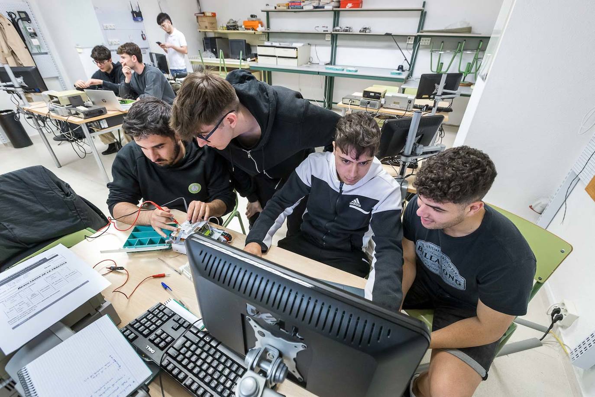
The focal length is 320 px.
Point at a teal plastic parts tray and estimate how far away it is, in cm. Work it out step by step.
Pixel: (146, 239)
Edges: (126, 240), (168, 236)
Span in pixels = sqrt((168 - 126)**2 + (240 - 236)**2) = 42 px
Physical span ~ 15.4 cm
Distance from the camera = focal length * physical span / span in pixels = 320 * 15.4 / 42 = 117.3 cm
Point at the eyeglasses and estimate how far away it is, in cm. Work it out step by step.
Pixel: (214, 129)
Edges: (202, 139), (234, 110)
Span in pixels = sqrt((234 - 202)**2 + (139 - 110)**2) = 43 px
Physical span ~ 15.8 cm
Distance from the camera = focal length * physical span / span in pixels = 320 * 15.8 / 43 = 117.6 cm
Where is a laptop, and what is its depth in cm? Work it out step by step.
Pixel: (107, 100)
Edges: (84, 91), (129, 108)
Span in pixels = sqrt((129 - 84)**2 + (108 - 91)**2) = 48 px
Physical span ~ 39.6 cm
Distance from the camera = focal length * physical span / span in pixels = 320 * 39.6 / 48 = 264.0 cm
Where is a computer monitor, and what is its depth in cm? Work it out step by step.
Pixel: (401, 131)
Edges: (380, 144), (444, 118)
Span in pixels = sqrt((444 - 380)**2 + (144 - 118)**2) = 69 px
Physical span ~ 36.4 cm
Distance from the camera = focal length * physical span / span in pixels = 320 * 36.4 / 69 = 168.8 cm
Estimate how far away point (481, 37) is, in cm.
370.2
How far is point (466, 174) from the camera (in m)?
0.940
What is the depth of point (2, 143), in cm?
355.1
